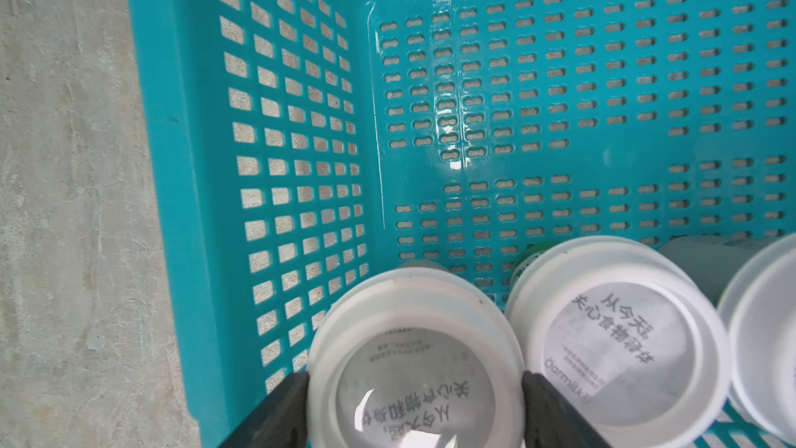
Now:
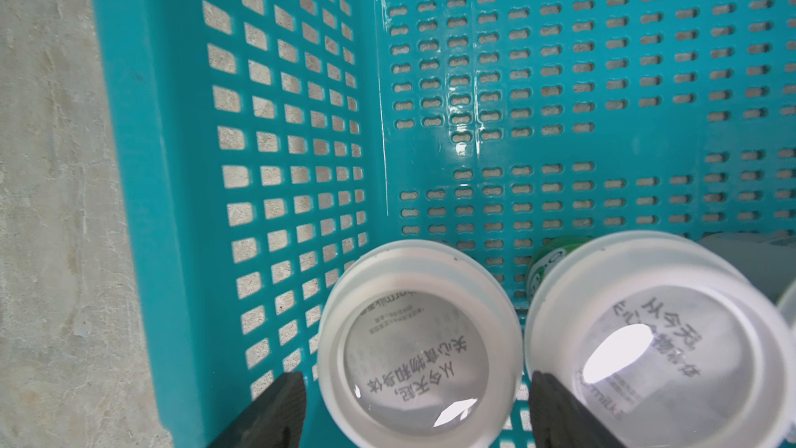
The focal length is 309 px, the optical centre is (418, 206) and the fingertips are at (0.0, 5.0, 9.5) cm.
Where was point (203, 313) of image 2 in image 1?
[226, 315]
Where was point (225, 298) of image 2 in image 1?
[244, 303]
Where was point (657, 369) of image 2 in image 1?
[616, 356]
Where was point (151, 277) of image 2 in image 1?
[183, 286]
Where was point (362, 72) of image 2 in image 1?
[358, 99]
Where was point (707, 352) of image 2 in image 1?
[658, 340]
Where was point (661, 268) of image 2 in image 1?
[615, 267]
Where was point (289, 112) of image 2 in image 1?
[295, 139]
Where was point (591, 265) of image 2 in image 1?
[556, 266]
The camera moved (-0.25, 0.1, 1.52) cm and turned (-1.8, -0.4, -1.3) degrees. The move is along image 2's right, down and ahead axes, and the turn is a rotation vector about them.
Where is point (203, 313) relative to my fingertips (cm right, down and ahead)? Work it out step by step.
Same point in image 1: (226, 315)
Lens distortion: small
Without the rotation = (226, 315) rotated by (1.8, 0.4, 1.3) degrees = (229, 299)
Parallax in x = 229 − 203 = 26 px
Pixels from centre = 229 − 418 = -189 px
Depth = (focal length × move right − pixels from centre × move ahead) ÷ parallax = (309 × (-0.25) − (-189) × 1.52) ÷ 26 = (-77.25 − (-287.28)) ÷ 26 = 210.03 ÷ 26 = 8.1 cm
Right of the camera ≈ -5.6 cm
Down from the camera ≈ 2.6 cm
Offset = (right, down, depth) − fingertips = (-5.6, 2.6, 8.1) − (0.0, 5.0, 9.5) = (-5.6, -2.4, -1.4) cm
Would closing now pinch that exact spot? no
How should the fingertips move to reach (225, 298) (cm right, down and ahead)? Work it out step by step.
Same point in image 1: (244, 303)
Lens distortion: small
Without the rotation = (244, 303) rotated by (1.8, 0.4, 1.3) degrees = (246, 288)
Parallax in x = 246 − 225 = 21 px
Pixels from centre = 246 − 418 = -172 px
Depth = (focal length × move right − pixels from centre × move ahead) ÷ parallax = (309 × (-0.25) − (-172) × 1.52) ÷ 21 = (-77.25 − (-261.44)) ÷ 21 = 184.19 ÷ 21 = 8.8 cm
Right of the camera ≈ -5.5 cm
Down from the camera ≈ 2.4 cm
Offset = (right, down, depth) − fingertips = (-5.5, 2.4, 8.8) − (0.0, 5.0, 9.5) = (-5.5, -2.6, -0.7) cm
Would closing now pinch that exact spot? no
